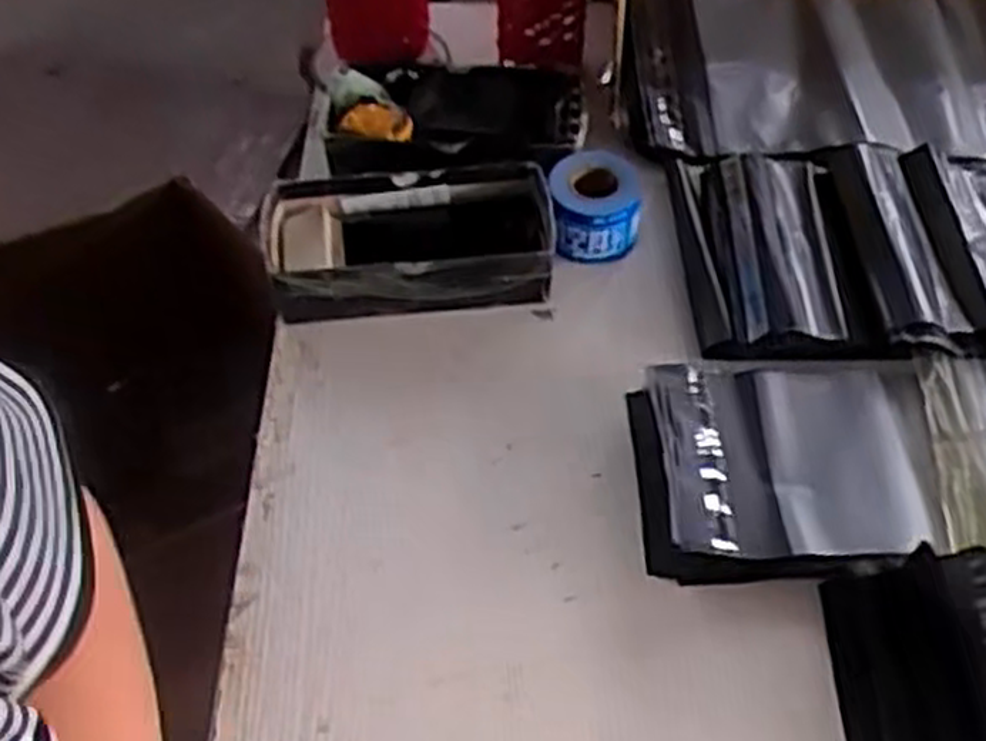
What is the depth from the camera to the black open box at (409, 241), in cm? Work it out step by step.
Edge pixels: (265, 252), (554, 230)
True size across the view: about 23.4 cm
Apparent size = sqrt((554 - 265)^2 + (252 - 230)^2) = 290 px
Focal length: about 1050 px
Distance = focal length * true size / apparent size = 1050 * 23.4 / 290 = 84.7 cm
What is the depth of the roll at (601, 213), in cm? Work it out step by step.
Edge pixels: (595, 149), (595, 263)
True size across the view: about 9.4 cm
Apparent size = 263 - 149 = 114 px
Distance = focal length * true size / apparent size = 1050 * 9.4 / 114 = 86.6 cm
